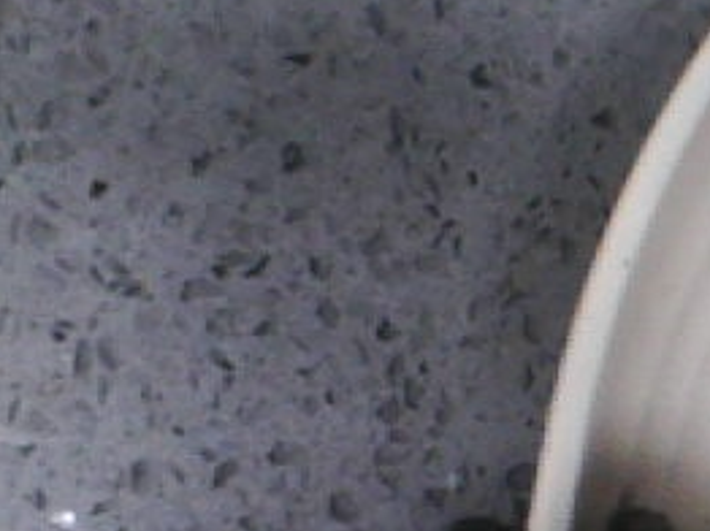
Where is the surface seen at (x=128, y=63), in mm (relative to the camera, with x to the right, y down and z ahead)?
(-22, -20, 135)

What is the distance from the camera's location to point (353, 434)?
0.13m

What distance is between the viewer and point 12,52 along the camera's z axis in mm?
134

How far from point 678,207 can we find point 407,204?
0.03 metres

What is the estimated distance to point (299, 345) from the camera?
13.3cm

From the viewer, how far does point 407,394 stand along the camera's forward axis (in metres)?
0.13

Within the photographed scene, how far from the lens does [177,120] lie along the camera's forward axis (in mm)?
134

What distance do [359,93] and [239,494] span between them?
4.1 cm

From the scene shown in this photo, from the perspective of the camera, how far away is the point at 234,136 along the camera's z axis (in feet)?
0.44

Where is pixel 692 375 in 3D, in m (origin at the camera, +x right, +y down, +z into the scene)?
(0.033, 0.011, 0.129)

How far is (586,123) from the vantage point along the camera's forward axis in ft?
0.45

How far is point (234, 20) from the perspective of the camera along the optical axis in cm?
13.6

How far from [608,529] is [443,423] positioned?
0.02m

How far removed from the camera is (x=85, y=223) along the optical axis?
0.436 ft

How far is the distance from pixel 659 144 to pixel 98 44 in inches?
2.22

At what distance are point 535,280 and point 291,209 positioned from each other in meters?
0.03

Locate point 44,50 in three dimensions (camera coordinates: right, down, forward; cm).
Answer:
(-2.9, -2.1, 13.4)
